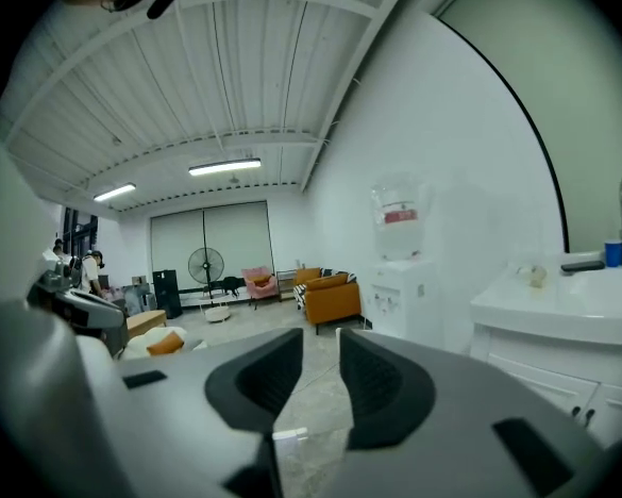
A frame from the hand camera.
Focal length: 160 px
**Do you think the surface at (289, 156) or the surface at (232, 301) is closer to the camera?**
surface at (289, 156)

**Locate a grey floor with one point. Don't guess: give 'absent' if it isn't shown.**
(316, 398)

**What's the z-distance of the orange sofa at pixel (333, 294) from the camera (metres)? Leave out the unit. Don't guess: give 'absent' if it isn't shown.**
1.87

